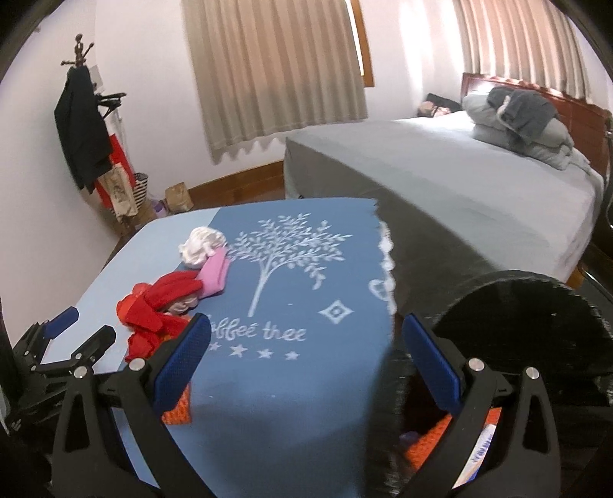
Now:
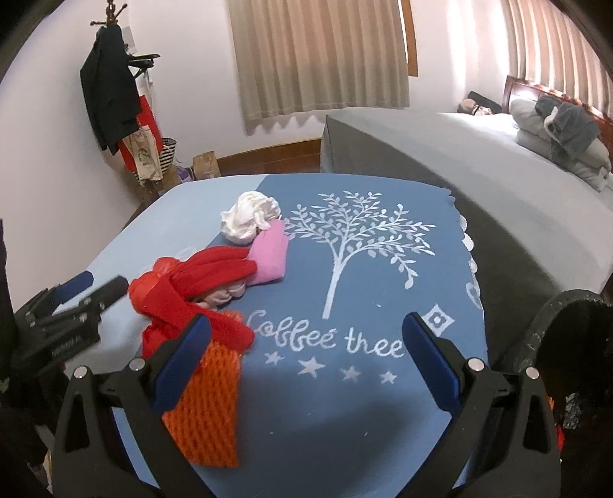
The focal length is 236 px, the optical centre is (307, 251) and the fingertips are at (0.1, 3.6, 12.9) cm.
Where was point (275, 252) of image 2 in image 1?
[217, 272]
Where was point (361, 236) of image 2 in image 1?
[285, 253]
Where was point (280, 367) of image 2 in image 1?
[218, 352]
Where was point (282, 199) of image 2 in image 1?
[228, 229]
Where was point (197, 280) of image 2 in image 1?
[161, 296]
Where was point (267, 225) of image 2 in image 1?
[212, 252]
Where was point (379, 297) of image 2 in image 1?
[292, 297]
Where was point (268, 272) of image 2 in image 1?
[211, 287]
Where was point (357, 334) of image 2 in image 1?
[272, 326]
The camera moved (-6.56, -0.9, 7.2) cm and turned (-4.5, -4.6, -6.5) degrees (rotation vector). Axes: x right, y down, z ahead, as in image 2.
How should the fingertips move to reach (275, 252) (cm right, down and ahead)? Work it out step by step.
Same point in image 1: (217, 272)
Lens distortion: too large to triangulate
Depth ≈ 23.2 cm
Right of the camera = (x − centre x) × depth / focal length = (275 − 307) × 23.2 / 236 = -3.1 cm
Down from the camera = (y − centre y) × depth / focal length = (252 − 251) × 23.2 / 236 = 0.1 cm
Offset = (right, down, depth) − fingertips = (-3.1, 0.1, 23.2) − (0.1, 3.6, 12.9) = (-3.2, -3.5, 10.3) cm
Between the fingers? no
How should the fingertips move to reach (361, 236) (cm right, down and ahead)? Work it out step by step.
Same point in image 1: (285, 253)
Lens distortion: small
Without the rotation = (285, 253) rotated by (4.5, 4.6, 6.5) degrees = (305, 233)
Parallax in x = 305 − 361 = -56 px
Pixels from centre = 305 − 307 = -2 px
Depth = (focal length × move right − pixels from centre × move ahead) / parallax = (236 × (-6.56) − (-2) × 7.2) / (-56) = (-1548.16 − (-14.4)) / (-56) = -1533.76 / (-56) = 27.4 cm
Right of the camera = (x − centre x) × depth / focal length = (361 − 307) × 27.4 / 236 = 6.3 cm
Down from the camera = (y − centre y) × depth / focal length = (236 − 251) × 27.4 / 236 = -1.7 cm
Offset = (right, down, depth) − fingertips = (6.3, -1.7, 27.4) − (0.1, 3.6, 12.9) = (6.2, -5.3, 14.5) cm
Between the fingers? no
